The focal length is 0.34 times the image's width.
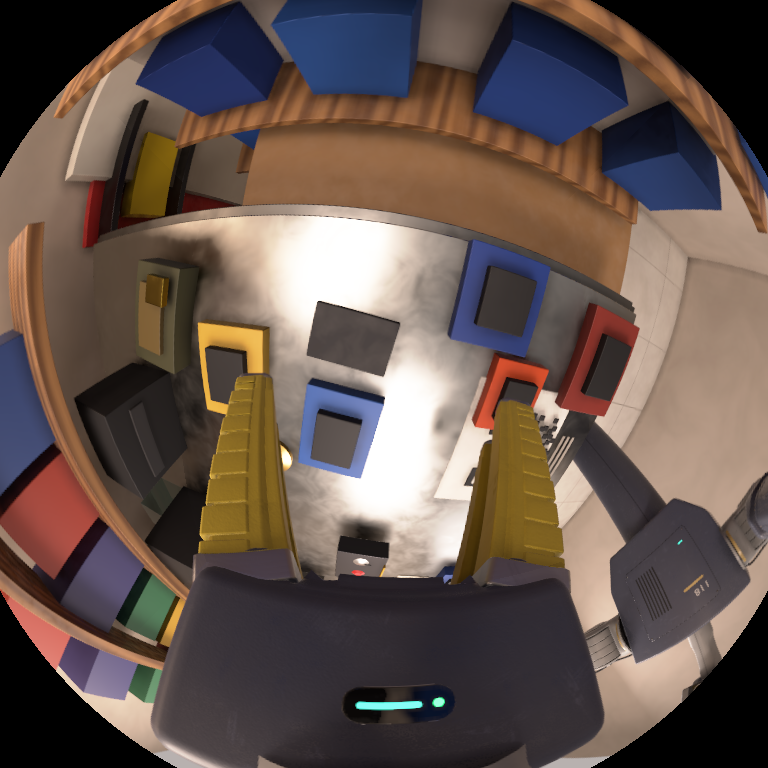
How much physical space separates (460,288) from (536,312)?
4.92 inches

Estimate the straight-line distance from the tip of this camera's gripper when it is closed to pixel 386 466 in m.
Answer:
0.395

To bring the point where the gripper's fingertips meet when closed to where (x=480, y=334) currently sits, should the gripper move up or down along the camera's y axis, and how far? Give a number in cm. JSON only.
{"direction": "up", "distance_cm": 9.2}

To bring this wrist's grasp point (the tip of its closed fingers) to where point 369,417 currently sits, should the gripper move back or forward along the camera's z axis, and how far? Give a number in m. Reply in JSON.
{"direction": "forward", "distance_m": 0.286}

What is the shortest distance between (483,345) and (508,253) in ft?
0.467

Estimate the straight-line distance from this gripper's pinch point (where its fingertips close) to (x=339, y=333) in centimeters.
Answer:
27.0

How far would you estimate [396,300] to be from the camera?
1.237 ft

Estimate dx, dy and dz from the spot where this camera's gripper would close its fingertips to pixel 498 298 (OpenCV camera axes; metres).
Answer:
(0.156, -0.136, 0.177)

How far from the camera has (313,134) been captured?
38.4cm

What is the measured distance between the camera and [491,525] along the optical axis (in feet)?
0.216

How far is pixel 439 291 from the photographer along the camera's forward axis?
368mm

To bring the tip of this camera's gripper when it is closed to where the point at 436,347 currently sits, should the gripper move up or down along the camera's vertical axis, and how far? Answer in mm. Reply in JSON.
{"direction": "up", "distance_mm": 77}

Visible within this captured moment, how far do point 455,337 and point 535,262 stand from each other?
0.170m

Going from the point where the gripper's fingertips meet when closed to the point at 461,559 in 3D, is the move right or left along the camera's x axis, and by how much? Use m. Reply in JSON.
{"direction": "right", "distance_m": 0.030}

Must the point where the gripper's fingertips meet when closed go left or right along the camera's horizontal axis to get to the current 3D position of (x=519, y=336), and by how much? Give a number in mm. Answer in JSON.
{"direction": "right", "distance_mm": 196}

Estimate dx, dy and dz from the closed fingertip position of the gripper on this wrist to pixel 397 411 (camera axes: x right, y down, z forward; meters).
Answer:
(0.023, 0.028, 0.311)

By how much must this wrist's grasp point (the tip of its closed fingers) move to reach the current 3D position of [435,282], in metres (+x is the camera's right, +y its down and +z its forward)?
(0.075, -0.169, 0.217)

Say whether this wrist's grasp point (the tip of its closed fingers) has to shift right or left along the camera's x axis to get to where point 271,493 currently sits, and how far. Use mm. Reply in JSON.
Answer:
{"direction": "left", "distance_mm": 33}

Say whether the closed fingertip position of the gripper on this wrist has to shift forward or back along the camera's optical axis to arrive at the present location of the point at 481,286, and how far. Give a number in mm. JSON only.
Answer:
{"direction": "forward", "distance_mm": 188}

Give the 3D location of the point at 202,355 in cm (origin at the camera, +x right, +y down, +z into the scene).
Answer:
(-33.1, -5.2, 39.8)
